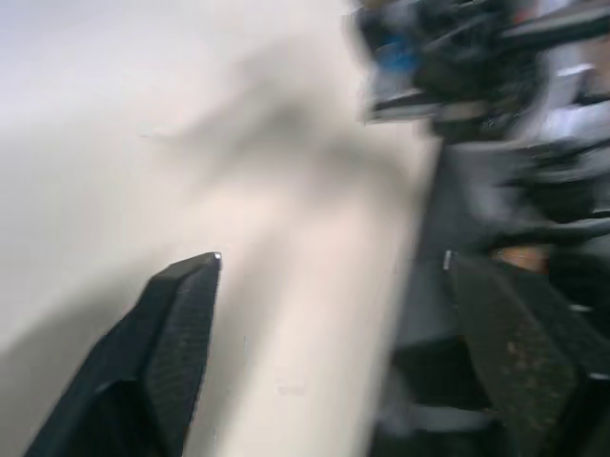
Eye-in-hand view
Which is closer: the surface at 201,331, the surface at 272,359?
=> surface at 201,331
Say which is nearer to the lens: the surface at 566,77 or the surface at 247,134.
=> surface at 566,77
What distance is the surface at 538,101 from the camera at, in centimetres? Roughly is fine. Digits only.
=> 18
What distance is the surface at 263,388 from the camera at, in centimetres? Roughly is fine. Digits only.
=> 15
